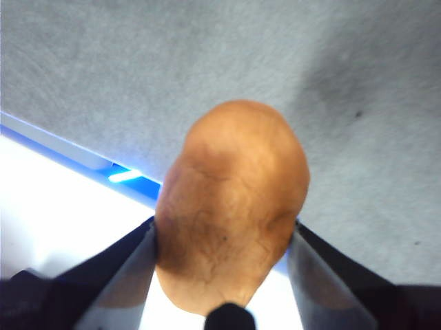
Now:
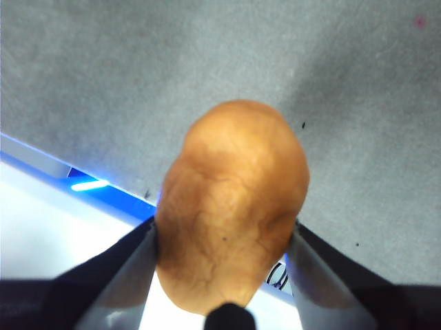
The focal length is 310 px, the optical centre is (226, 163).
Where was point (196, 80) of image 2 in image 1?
[238, 70]
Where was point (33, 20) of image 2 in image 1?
[73, 18]
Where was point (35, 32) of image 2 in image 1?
[76, 30]
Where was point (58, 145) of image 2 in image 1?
[104, 143]
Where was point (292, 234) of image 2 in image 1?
on the gripper
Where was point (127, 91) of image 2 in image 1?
[168, 85]
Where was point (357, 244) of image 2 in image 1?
[418, 242]
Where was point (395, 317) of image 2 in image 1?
on the gripper
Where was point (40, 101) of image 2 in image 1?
[84, 100]
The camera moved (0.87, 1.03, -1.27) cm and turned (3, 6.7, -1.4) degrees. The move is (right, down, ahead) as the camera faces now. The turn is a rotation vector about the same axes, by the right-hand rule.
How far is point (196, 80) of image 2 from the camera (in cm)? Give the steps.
Same point in image 1: (238, 70)
Lens distortion: small
Without the rotation = (238, 70) rotated by (-3, -6.7, 1.4) degrees = (204, 87)
Disparity in x = 204 - 196 = 8 px, too small to triangulate
Depth ≈ 29.0 cm
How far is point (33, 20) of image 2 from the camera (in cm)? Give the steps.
Same point in image 1: (73, 18)
Lens distortion: small
Without the rotation = (73, 18) rotated by (-3, -6.7, 1.4) degrees = (33, 24)
Disparity in y = 24 - 20 = 4 px, too small to triangulate
Depth ≈ 28.8 cm
